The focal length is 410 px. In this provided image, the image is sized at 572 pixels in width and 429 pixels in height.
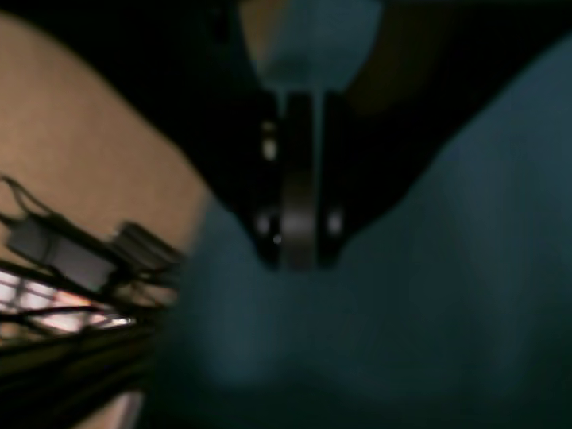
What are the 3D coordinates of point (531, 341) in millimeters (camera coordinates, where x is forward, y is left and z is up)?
(150, -88, -45)

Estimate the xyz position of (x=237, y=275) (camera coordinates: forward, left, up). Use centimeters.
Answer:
(14.6, 1.8, -2.2)

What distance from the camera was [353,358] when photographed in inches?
5.67

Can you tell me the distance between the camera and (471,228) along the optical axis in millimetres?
156

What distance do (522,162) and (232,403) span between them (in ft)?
0.464

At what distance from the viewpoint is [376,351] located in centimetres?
14.5

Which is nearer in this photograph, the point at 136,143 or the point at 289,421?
the point at 289,421

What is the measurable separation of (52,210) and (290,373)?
2.897ft

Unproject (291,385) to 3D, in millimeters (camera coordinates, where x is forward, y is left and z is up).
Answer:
(141, -2, -57)

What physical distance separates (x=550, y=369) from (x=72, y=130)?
3.180 feet

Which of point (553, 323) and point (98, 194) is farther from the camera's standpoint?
point (98, 194)

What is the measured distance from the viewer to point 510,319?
0.151m

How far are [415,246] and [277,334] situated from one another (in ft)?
0.199

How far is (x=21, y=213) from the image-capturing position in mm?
880

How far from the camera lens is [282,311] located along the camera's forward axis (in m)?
0.145

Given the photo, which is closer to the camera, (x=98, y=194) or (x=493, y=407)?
(x=493, y=407)

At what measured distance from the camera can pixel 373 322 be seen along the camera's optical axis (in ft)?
0.481

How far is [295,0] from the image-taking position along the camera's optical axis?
0.168 m

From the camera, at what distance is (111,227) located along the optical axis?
0.885 meters

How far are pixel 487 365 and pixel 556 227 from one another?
6.0 cm
